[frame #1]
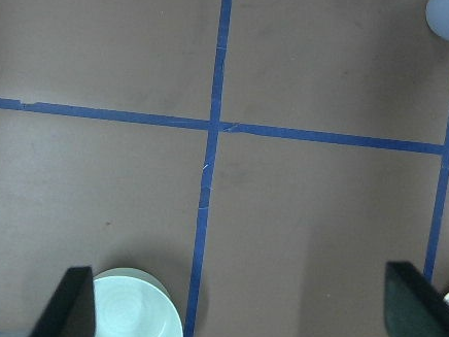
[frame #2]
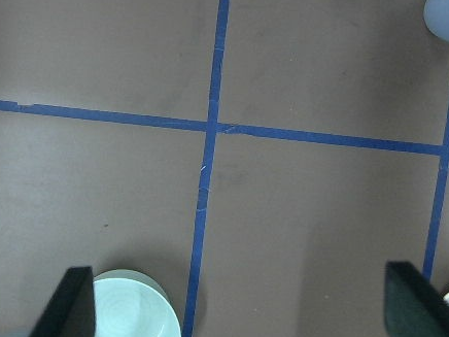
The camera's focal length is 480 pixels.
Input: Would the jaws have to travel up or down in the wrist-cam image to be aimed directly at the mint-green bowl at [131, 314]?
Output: Go down to aim at the mint-green bowl at [131, 314].
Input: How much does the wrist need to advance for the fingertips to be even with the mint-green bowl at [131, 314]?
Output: About 307 mm.
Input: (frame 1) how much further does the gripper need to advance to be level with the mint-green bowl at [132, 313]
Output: 309 mm ahead.
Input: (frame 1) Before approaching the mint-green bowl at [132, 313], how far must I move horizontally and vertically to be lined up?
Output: Go 83 mm to the left and 194 mm down.
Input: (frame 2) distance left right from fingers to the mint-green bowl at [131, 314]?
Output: Should be 84 mm to the left.
